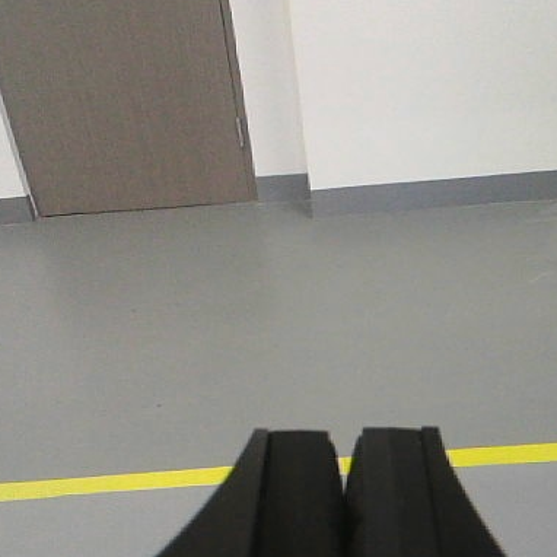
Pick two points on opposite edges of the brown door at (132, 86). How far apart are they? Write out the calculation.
Physical size ≈ 88.4 cm
Endpoints: (1, 98), (239, 78)
Size in the image = √((239 − 1)² + (98 − 78)²) = 239 px
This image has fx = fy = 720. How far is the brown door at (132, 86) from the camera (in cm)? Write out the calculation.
Depth = focal length × physical size ÷ size in the image = 720 × 88.4 ÷ 239 = 266.3 cm
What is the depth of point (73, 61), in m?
2.645
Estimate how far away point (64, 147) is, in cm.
278.0
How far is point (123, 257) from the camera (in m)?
2.468
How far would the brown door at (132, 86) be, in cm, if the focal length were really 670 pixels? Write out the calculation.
Depth = focal length × physical size ÷ size in the image = 670 × 88.4 ÷ 239 = 247.8 cm
